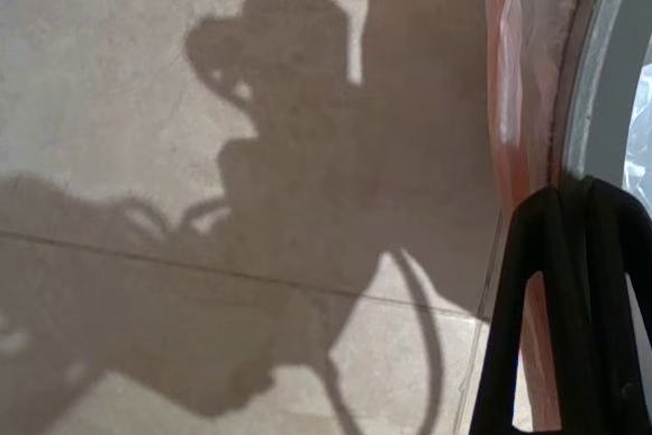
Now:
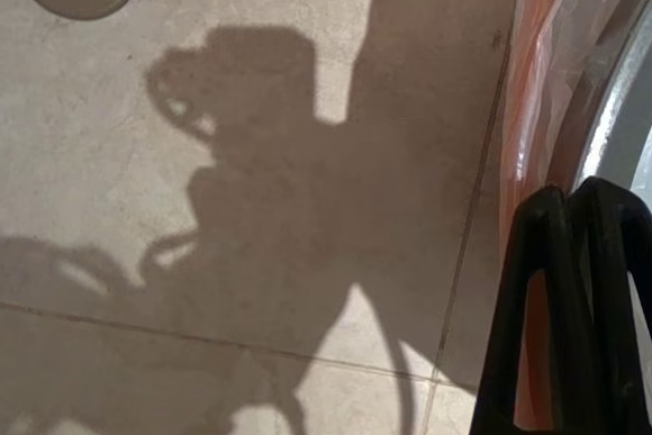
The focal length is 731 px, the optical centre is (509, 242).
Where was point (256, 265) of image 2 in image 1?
[305, 204]
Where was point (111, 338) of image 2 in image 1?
[167, 276]
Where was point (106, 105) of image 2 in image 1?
[155, 46]
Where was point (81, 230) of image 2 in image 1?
[135, 171]
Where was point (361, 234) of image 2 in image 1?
[406, 172]
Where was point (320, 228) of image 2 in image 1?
[366, 167]
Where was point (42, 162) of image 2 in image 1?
[96, 104]
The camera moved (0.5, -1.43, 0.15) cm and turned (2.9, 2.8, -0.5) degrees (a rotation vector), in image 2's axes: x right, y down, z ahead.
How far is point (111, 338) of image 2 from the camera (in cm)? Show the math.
In image 1: (167, 276)
Lens distortion: small
Without the rotation = (167, 276) rotated by (-2.9, -2.8, 0.5) degrees = (121, 311)
Parallax in y = 311 - 338 = -27 px
Pixels from centre = 311 - 242 = 69 px
Depth = (focal length * move down - pixels from centre * move ahead) / parallax = (731 * (-1.43) - 69 * 0.15) / (-27) = (-1045.33 - 10.35) / (-27) = -1055.68 / (-27) = 39.1 cm
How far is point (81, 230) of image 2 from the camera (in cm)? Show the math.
In image 1: (135, 171)
Lens distortion: small
Without the rotation = (135, 171) rotated by (-2.9, -2.8, 0.5) degrees = (91, 203)
Parallax in y = 203 - 230 = -27 px
Pixels from centre = 203 - 242 = -39 px
Depth = (focal length * move down - pixels from centre * move ahead) / parallax = (731 * (-1.43) - (-39) * 0.15) / (-27) = (-1045.33 - (-5.85)) / (-27) = -1039.48 / (-27) = 38.5 cm
